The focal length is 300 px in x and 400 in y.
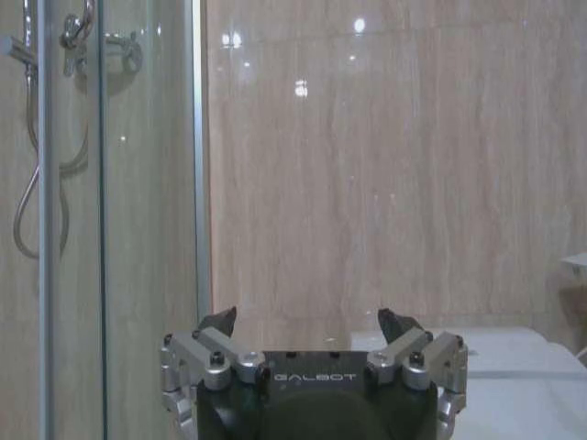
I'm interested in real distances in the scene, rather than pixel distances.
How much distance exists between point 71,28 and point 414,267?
81.3 centimetres

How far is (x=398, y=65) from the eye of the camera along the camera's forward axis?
81.8 centimetres

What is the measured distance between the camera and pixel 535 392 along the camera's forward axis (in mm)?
470

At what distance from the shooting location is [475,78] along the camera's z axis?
2.631 ft

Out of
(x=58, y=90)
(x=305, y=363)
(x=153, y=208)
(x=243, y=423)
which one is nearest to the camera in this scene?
(x=243, y=423)

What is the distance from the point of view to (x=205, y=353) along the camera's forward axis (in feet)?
0.490

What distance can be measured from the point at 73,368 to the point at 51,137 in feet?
0.857

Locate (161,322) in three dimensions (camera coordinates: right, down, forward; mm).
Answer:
(-307, 164, 691)

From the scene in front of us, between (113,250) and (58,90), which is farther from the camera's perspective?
(113,250)

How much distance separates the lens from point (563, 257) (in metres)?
0.773

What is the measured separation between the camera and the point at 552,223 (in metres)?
0.779

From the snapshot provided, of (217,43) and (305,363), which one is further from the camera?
(217,43)

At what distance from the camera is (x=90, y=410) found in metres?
0.471

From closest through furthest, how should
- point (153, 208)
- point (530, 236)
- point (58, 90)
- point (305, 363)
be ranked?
point (305, 363)
point (58, 90)
point (153, 208)
point (530, 236)

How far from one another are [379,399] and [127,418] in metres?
0.597

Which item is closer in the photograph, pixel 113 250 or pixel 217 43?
pixel 113 250

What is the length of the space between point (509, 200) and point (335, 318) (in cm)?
52.4

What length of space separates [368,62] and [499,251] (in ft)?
1.707

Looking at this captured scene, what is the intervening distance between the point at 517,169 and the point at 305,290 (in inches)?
24.38

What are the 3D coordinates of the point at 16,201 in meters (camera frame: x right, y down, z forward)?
(-0.769, -0.055, 0.827)

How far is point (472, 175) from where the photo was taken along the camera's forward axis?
2.622 ft

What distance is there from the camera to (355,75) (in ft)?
2.714

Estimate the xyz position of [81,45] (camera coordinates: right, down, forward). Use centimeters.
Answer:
(-33.7, -21.6, 47.0)
